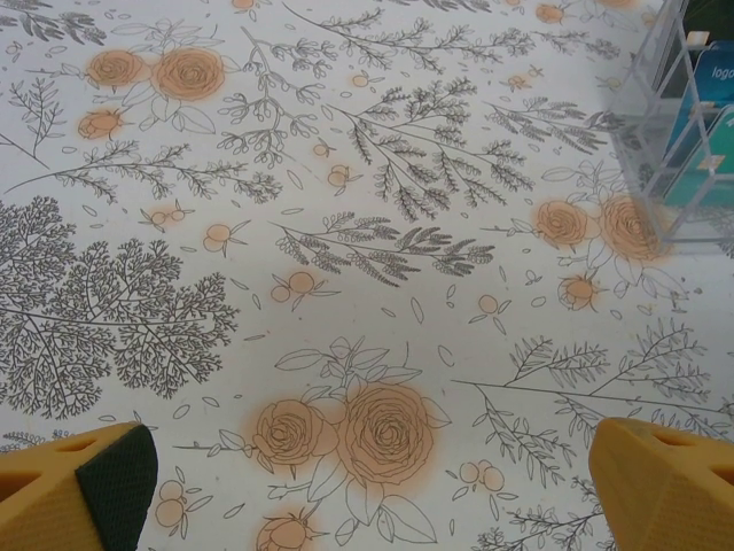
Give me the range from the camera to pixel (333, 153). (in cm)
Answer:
24.4
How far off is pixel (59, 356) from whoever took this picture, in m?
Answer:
0.192
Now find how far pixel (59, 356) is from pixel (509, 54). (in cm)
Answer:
29.8
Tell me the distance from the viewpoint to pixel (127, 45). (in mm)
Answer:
260
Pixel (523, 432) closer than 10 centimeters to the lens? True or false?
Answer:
false
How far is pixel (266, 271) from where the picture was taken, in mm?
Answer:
215
